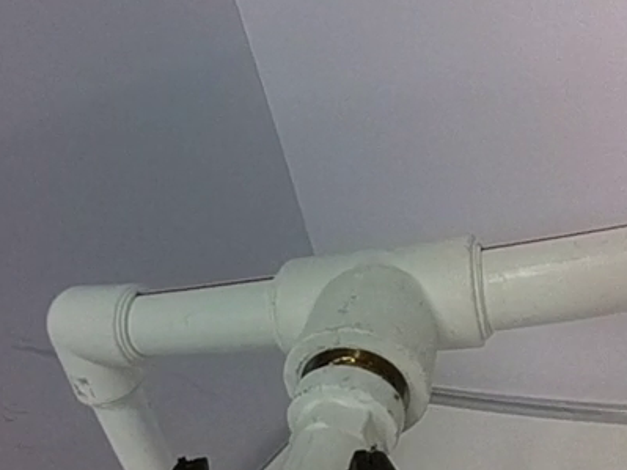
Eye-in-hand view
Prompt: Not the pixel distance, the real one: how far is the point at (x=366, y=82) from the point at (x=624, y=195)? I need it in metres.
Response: 0.307 m

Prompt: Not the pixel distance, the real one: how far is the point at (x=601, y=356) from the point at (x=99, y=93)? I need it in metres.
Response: 0.622 m

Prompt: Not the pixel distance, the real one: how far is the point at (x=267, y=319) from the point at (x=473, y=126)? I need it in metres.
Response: 0.444 m

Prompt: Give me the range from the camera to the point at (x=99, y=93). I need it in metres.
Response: 0.495 m

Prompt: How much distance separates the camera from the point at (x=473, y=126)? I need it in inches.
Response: 21.6 in

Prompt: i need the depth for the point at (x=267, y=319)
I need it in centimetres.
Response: 16.8 cm

